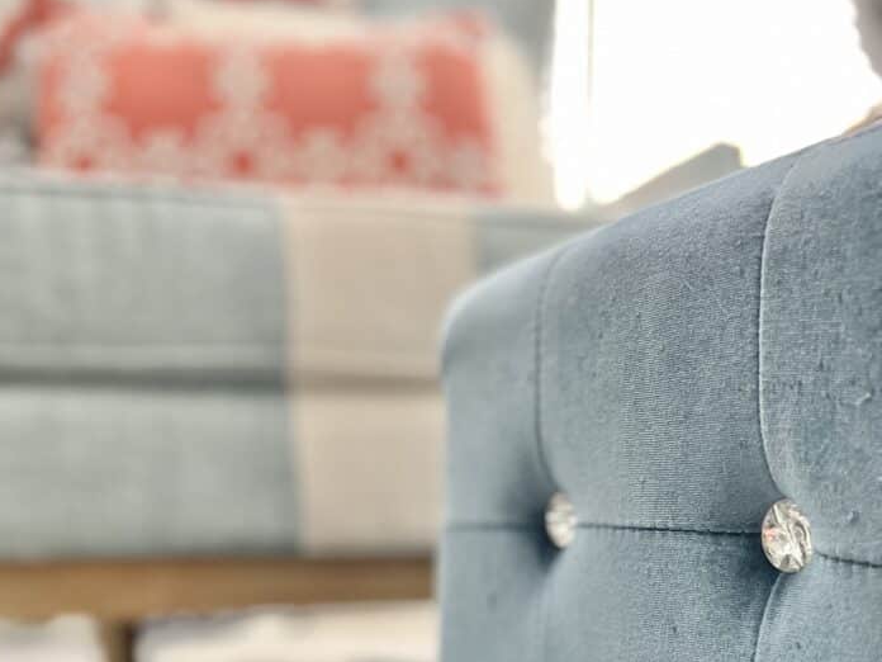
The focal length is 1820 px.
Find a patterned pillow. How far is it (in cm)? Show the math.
Position in the image: (290, 102)
Opposite edges: (41, 86), (536, 113)
Apparent size = √((536 − 41)² + (113 − 86)²) = 496 px
True size ≈ 48.0 cm
Distance from the camera = focal length × true size / apparent size = 1820 × 48.0 / 496 = 176.1 cm
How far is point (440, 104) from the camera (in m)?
1.771
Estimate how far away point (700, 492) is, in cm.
87.8
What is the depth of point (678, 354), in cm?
88.3
